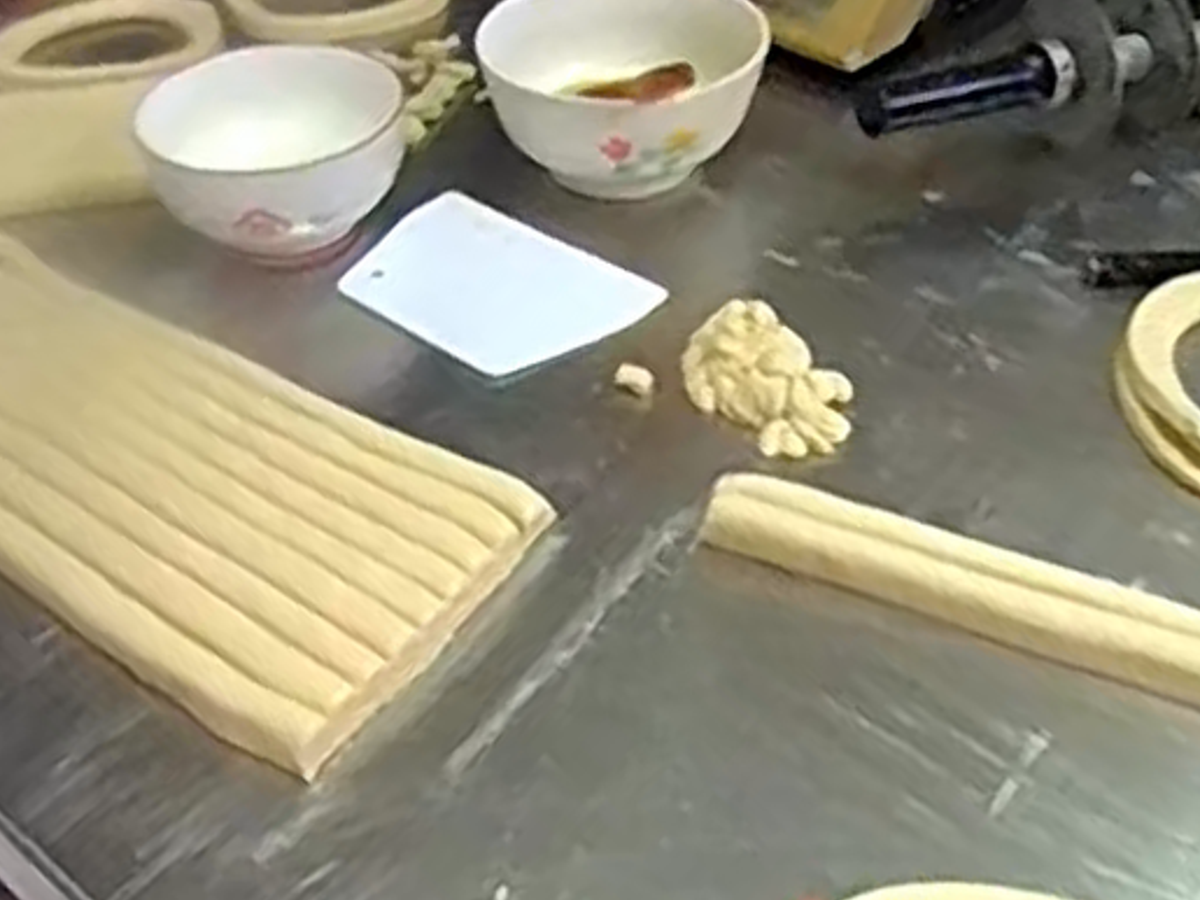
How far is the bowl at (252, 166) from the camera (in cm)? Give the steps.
Opposite edges: (135, 142), (406, 144)
Real size ≈ 14.0 cm
Apparent size = √((406 − 135)² + (144 − 142)²) = 271 px
Focal length ≈ 1450 px
Depth = focal length × real size / apparent size = 1450 × 14.0 / 271 = 74.9 cm
